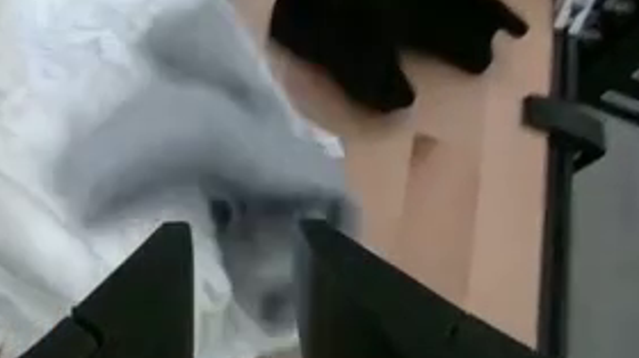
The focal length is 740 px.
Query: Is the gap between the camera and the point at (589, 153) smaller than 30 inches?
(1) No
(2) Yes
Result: (2)
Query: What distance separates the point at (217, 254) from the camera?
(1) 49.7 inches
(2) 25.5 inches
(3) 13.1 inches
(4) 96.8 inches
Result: (3)
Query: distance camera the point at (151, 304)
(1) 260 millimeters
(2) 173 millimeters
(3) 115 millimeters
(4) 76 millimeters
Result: (4)
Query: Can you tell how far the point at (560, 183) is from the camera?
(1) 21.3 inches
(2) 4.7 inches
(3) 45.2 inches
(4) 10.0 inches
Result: (1)
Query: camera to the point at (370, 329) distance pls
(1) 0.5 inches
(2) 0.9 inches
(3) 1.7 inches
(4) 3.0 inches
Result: (4)
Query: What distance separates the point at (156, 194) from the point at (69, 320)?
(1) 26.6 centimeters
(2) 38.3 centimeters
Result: (1)
